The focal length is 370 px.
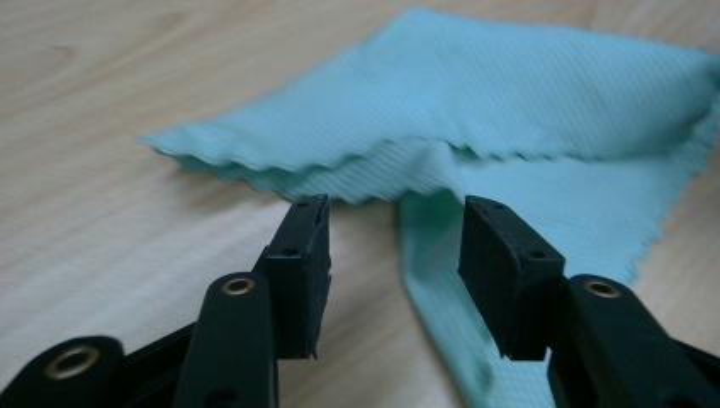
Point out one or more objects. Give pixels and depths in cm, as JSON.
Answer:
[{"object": "cloth", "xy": [476, 128], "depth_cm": 16.9}]

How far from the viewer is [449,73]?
16.8cm

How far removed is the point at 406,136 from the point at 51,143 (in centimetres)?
13.8

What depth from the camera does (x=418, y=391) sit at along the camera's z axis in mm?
123

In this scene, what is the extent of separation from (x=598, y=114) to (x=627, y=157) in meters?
0.030

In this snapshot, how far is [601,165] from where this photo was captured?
17.9 cm

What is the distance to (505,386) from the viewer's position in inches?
4.20

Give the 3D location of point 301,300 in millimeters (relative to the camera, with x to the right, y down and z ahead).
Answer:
(-12, 20, 75)

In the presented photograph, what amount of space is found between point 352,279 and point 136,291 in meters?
0.073

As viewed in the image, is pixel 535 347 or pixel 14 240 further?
pixel 14 240

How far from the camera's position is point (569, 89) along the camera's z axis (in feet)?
0.557

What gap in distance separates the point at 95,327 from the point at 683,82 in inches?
10.21

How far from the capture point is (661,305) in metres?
0.152

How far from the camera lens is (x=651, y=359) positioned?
0.172 ft

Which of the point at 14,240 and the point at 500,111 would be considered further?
the point at 500,111

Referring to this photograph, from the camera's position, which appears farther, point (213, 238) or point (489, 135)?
point (489, 135)

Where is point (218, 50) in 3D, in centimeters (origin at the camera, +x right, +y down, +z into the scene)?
(-6.7, -7.3, 17.3)

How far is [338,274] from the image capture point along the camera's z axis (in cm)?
13.6
